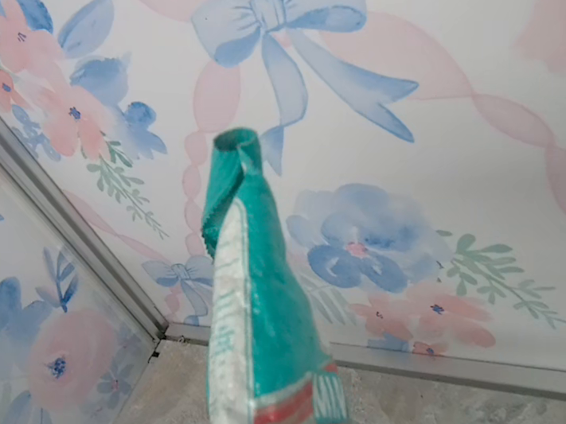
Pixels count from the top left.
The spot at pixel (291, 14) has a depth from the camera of 40 cm.
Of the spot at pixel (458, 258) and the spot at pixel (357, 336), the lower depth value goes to the spot at pixel (458, 258).
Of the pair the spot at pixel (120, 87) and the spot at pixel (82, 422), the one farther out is the spot at pixel (82, 422).
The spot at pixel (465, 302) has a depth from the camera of 52 cm.
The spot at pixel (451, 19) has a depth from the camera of 36 cm.
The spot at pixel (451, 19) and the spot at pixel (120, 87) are 30 cm apart.
